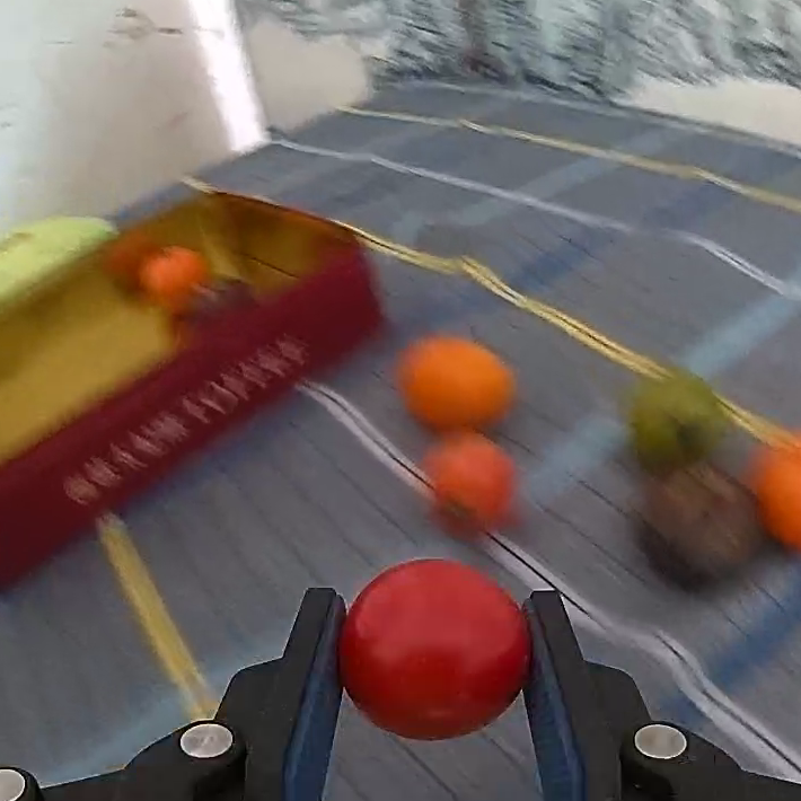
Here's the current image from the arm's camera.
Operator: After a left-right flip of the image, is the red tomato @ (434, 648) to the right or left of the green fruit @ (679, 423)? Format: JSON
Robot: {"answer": "right"}
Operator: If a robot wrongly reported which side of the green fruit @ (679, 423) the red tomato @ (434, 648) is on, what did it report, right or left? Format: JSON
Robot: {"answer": "right"}
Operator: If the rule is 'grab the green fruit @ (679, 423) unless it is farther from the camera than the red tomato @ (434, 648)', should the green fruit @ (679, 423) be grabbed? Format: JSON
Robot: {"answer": "no"}
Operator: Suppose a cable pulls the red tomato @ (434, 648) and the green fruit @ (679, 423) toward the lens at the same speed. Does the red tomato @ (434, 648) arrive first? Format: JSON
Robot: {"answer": "yes"}
